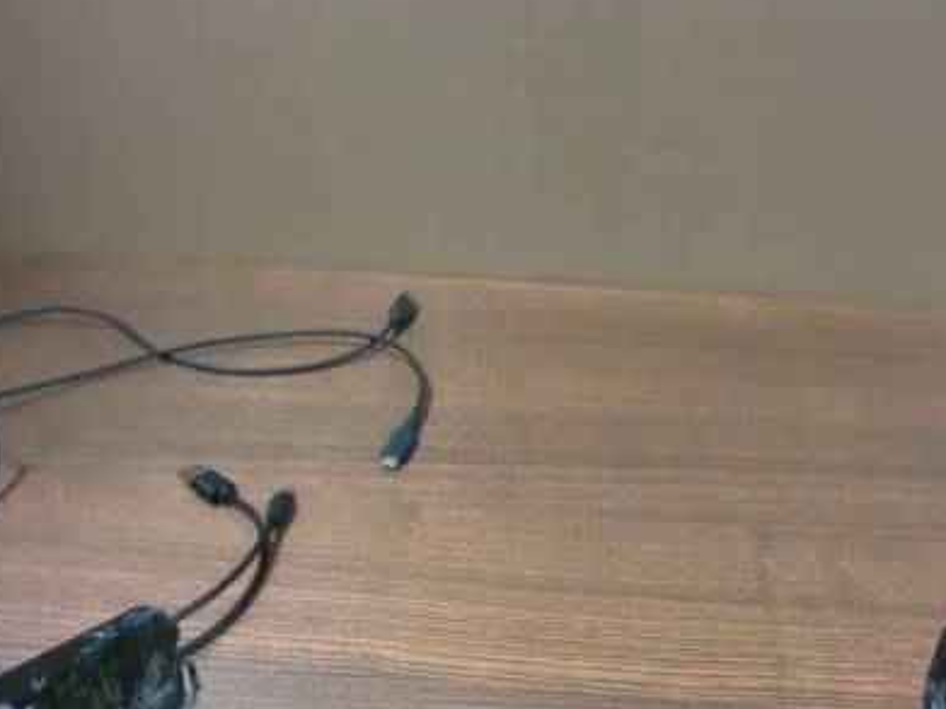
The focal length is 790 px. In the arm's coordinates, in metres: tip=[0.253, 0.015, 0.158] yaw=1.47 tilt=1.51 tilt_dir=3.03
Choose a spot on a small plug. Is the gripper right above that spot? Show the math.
Small plug: pixel (206, 482)
Where the gripper would land: below the image
Error right in the image ≈ -0.169 m
Error up in the image ≈ 0.243 m
Image right, in the arm's axes = (cos(yaw), sin(yaw)) = (cos(1.47), sin(1.47)) = (0.101, 0.995)
Image up, in the arm's axes = (-sin(yaw), cos(yaw)) = (-0.995, 0.101)
Move = error right · image right + error up · image up = -0.169 · (0.101, 0.995) + 0.243 · (-0.995, 0.101) = (-0.259, -0.144) m
Goal = tip + move = (0.253, 0.015) + (-0.259, -0.144) = (-0.006, -0.129) m
Distance to move = √((-0.259)² + (-0.144)²) = 0.296 m
Lined up (within 0.02 m)? 0.296 ≥ 0.02, so no
